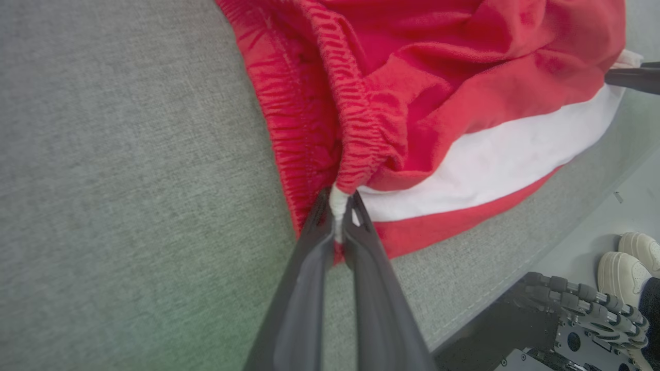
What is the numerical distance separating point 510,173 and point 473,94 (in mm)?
53

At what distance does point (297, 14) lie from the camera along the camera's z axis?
104mm

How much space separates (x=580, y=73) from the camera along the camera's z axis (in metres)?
0.156

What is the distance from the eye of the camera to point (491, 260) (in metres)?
0.133

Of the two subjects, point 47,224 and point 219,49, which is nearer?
point 47,224

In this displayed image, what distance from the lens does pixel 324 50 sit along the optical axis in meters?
0.099

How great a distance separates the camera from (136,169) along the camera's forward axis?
93mm

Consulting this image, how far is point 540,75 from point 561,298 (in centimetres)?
40.9

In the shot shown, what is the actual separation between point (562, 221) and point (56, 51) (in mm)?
274

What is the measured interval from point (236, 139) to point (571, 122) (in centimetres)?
20.8

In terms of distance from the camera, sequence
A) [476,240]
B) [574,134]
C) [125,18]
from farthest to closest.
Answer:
[574,134]
[476,240]
[125,18]

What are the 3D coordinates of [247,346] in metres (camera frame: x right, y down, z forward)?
(-0.031, 0.066, 0.096)

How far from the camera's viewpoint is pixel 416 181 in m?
0.111

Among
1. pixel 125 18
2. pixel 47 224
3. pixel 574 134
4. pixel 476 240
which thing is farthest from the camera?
pixel 574 134

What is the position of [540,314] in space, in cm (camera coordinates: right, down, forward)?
(32.7, 21.3, 37.1)

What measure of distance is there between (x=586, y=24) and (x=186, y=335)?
253mm

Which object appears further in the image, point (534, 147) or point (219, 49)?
point (534, 147)

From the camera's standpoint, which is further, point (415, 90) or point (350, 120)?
point (415, 90)

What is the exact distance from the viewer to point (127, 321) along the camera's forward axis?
0.086 m

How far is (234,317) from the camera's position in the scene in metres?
0.096

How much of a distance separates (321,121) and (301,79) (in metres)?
0.020

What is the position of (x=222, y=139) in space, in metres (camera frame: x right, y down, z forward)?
(-0.043, -0.015, 0.103)

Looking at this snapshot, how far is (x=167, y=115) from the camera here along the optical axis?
0.327 feet
